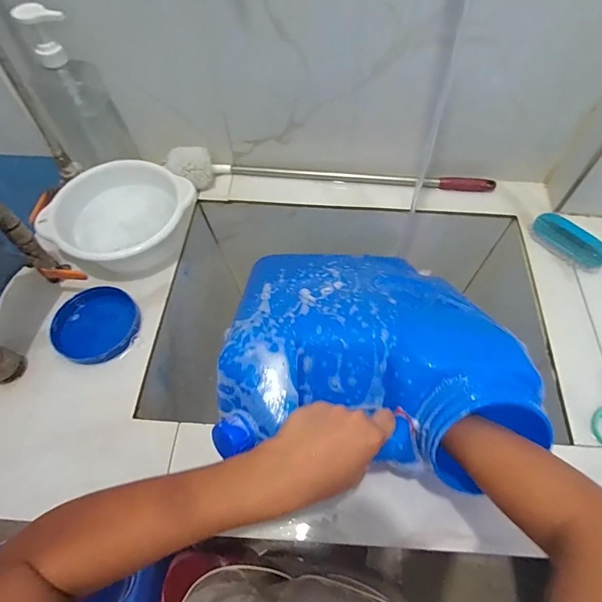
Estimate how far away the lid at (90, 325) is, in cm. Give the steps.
Opposite edges: (50, 327), (140, 326)
Physical size ≈ 13.6 cm
Size in the image = √((140 - 50)² + (327 - 326)²) = 90 px
Focal length ≈ 390 px
Distance = focal length × physical size / size in the image = 390 × 13.6 / 90 = 58.9 cm
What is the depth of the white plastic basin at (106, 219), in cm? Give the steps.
Opposite edges: (34, 222), (190, 222)
Physical size ≈ 25.6 cm
Size in the image = 190 - 34 = 156 px
Distance = focal length × physical size / size in the image = 390 × 25.6 / 156 = 64.0 cm
